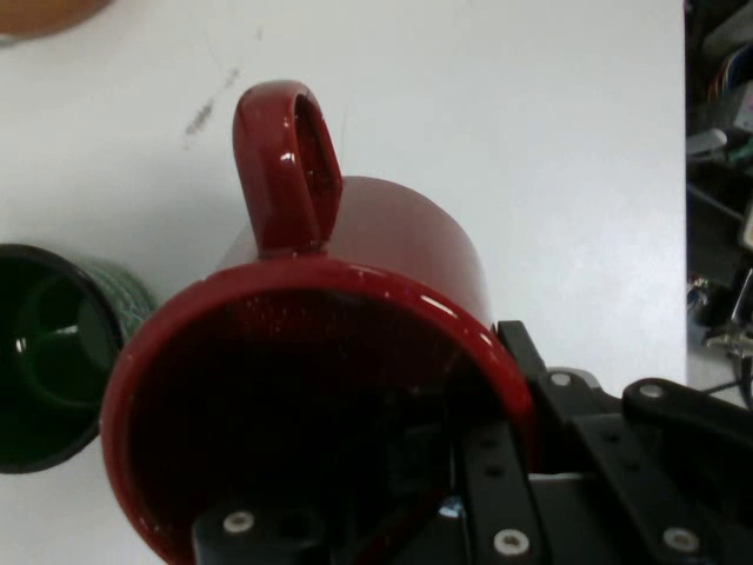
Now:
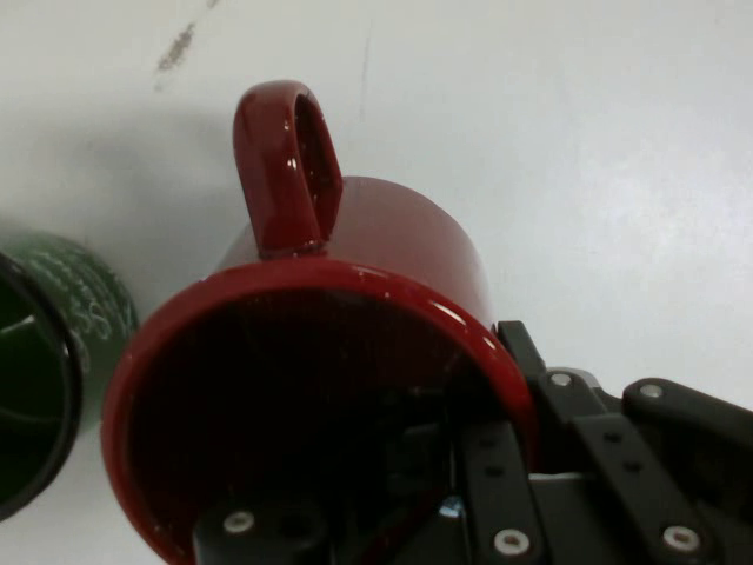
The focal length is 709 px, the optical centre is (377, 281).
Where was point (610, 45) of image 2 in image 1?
[530, 115]
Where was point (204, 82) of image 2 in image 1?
[220, 143]
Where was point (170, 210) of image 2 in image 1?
[191, 239]
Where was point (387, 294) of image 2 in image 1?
moved
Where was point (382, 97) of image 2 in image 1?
[356, 153]
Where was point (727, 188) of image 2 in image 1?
[626, 224]
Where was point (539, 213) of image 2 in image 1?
[479, 243]
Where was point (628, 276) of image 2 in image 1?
[551, 292]
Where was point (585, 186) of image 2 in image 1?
[514, 222]
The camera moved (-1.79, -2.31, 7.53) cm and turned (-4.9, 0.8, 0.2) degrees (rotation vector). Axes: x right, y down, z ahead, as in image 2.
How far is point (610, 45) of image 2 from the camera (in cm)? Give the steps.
Same point in image 1: (530, 115)
Lens distortion: small
Without the rotation = (530, 115) rotated by (4.9, -0.8, -0.2) degrees = (523, 50)
Shift in x = 523 - 610 = -87 px
Pixels from centre = 523 - 377 = 146 px
Depth = (focal length · move right - pixels from centre · move ahead) / shift = (709 · (-1.79) - 146 · 7.53) / (-87) = (-1269.11 - 1099.38) / (-87) = -2368.49 / (-87) = 27.2 cm
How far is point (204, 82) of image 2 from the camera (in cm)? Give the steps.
Same point in image 1: (220, 143)
Lens distortion: small
Without the rotation = (220, 143) rotated by (4.9, -0.8, -0.2) degrees = (206, 79)
Shift in y = 79 - 82 = -3 px, too small to triangulate
Estimated depth ≈ 27.2 cm
